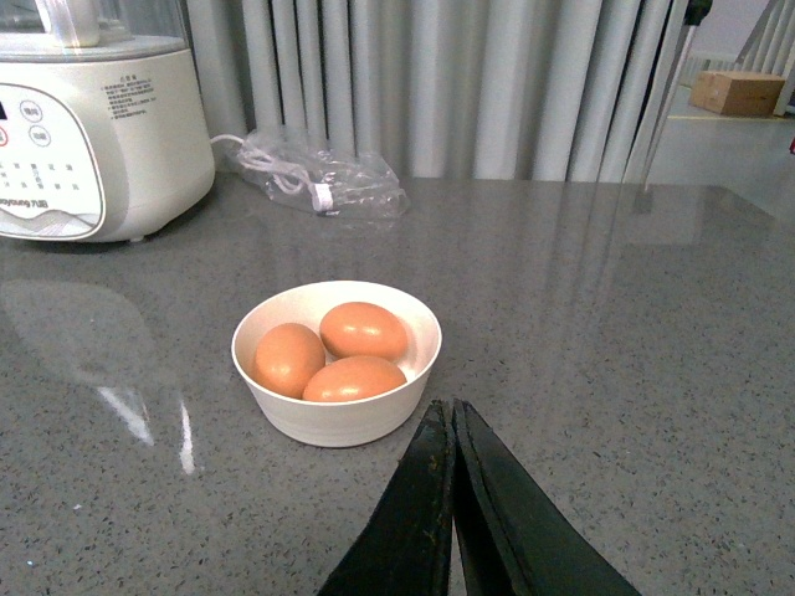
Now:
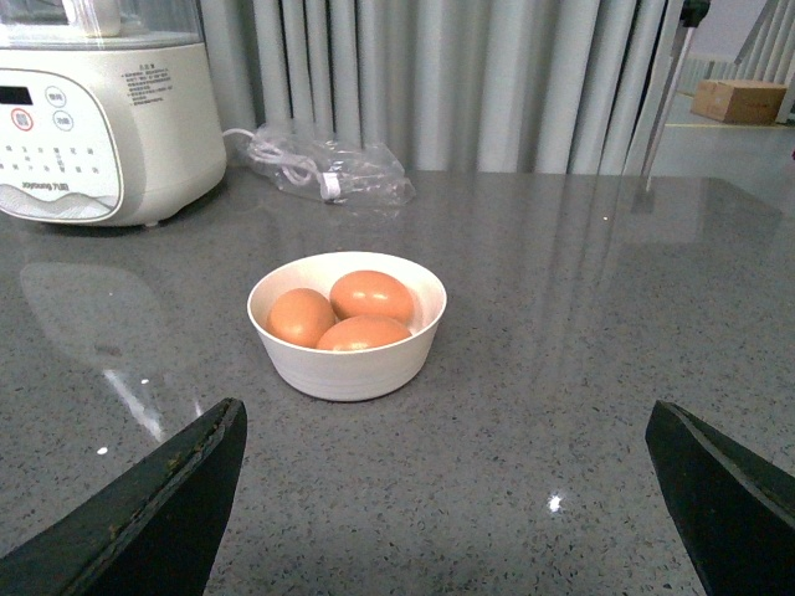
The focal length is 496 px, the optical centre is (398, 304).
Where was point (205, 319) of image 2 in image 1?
[190, 350]
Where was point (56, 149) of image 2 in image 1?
[33, 165]
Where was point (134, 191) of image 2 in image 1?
[117, 208]
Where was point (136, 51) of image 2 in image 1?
[116, 62]
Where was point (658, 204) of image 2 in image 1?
[659, 215]
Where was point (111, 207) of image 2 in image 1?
[92, 225]
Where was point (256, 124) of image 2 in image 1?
[246, 128]
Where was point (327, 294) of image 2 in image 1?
[316, 329]
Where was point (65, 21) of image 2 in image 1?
[41, 29]
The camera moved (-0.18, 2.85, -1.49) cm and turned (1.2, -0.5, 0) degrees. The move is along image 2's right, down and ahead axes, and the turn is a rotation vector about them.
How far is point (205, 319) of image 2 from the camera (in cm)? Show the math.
Match in image 1: (190, 350)
Lens distortion: small
Corrected for the turn = (190, 350) rotated by (-1.2, 0.5, 0) degrees = (195, 360)
Disparity in y = 360 - 319 = 41 px
Pixels from centre = 360 - 304 = 56 px
Depth = (focal length * move down - pixels from centre * move ahead) / disparity = (496 * 2.85 - 56 * (-1.49)) / 41 = (1413.6 - (-83.44)) / 41 = 1497.04 / 41 = 36.5 cm
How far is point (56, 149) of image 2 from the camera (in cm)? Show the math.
Match in image 1: (33, 165)
Lens distortion: small
Corrected for the turn = (33, 165) rotated by (-1.2, 0.5, 0) degrees = (42, 177)
Disparity in y = 177 - 149 = 28 px
Pixels from centre = 177 - 304 = -127 px
Depth = (focal length * move down - pixels from centre * move ahead) / disparity = (496 * 2.85 - (-127) * (-1.49)) / 28 = (1413.6 - 189.23) / 28 = 1224.37 / 28 = 43.7 cm
